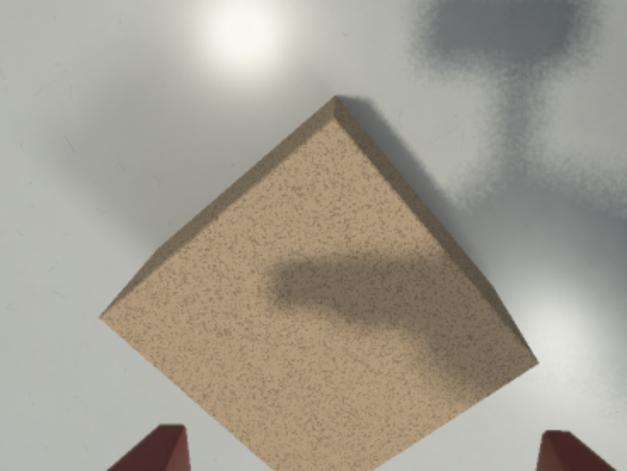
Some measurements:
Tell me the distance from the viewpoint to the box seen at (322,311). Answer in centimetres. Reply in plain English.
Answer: It's 21.8 cm away.
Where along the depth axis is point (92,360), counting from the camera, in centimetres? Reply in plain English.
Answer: 32.5 cm from the camera.
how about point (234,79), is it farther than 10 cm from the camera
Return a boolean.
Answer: true
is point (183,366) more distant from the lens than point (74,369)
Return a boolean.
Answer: false
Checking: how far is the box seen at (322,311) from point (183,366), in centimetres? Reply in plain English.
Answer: Around 6.7 cm.
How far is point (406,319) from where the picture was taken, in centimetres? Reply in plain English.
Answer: Its depth is about 21.8 cm.
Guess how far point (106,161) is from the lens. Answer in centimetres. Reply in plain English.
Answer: It's 27.8 cm away.
